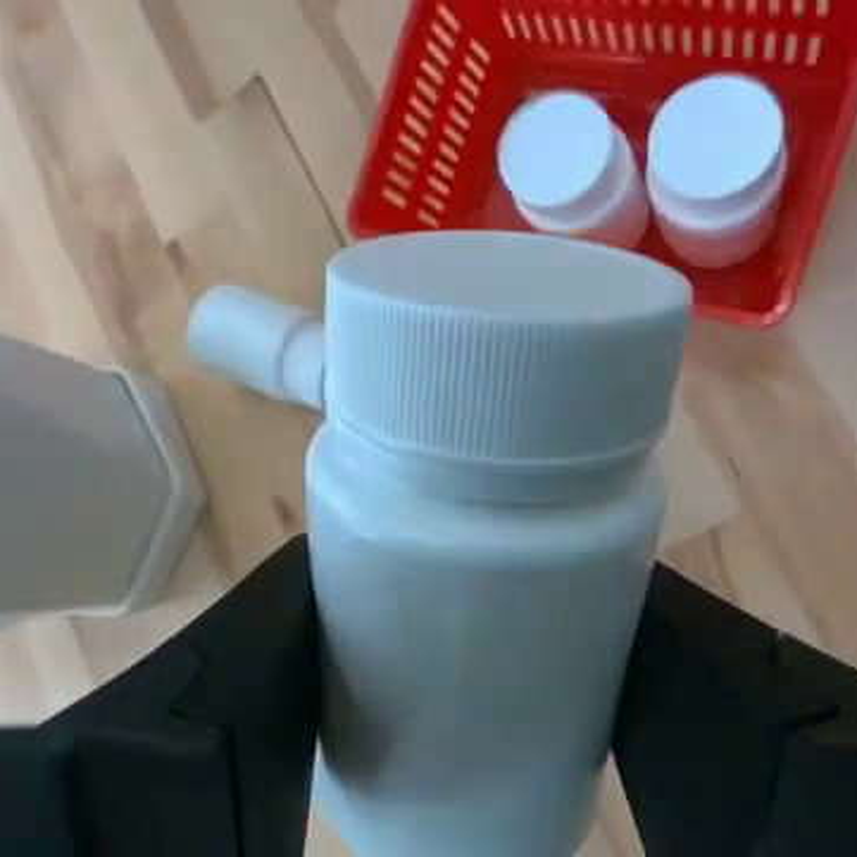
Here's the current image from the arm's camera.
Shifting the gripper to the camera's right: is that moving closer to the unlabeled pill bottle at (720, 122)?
yes
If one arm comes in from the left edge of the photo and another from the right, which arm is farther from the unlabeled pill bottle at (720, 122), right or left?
left
